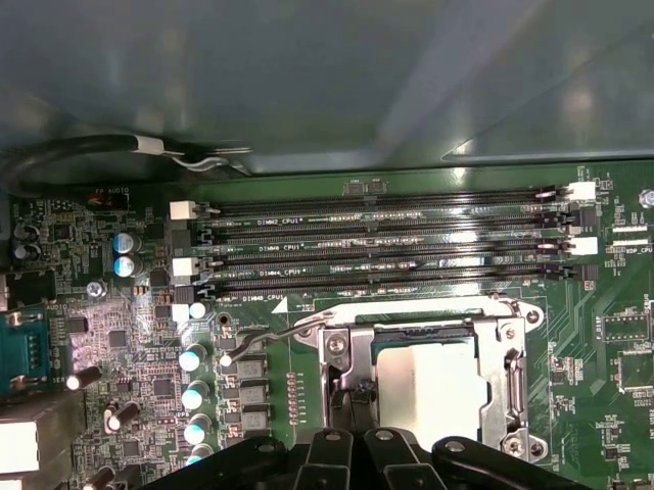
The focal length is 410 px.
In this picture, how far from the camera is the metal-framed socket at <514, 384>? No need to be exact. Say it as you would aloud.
six inches

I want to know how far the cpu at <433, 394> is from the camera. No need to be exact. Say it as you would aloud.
six inches

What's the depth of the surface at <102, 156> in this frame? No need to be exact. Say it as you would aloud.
five inches

